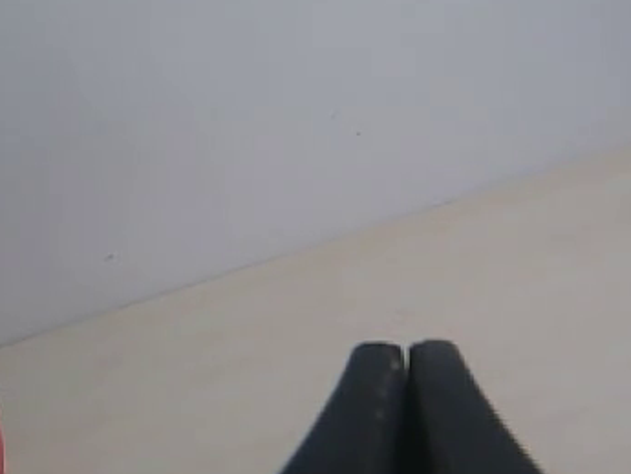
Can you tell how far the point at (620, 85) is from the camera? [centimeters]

68.6 cm.

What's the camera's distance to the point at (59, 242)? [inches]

27.2 in or so.

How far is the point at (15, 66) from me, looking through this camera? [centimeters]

Roughly 62.4 cm.

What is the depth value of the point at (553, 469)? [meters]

Roughly 0.423 m.

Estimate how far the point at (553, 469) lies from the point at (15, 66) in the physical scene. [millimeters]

Best guess: 432 mm.

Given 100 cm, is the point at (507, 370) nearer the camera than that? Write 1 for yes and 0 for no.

1

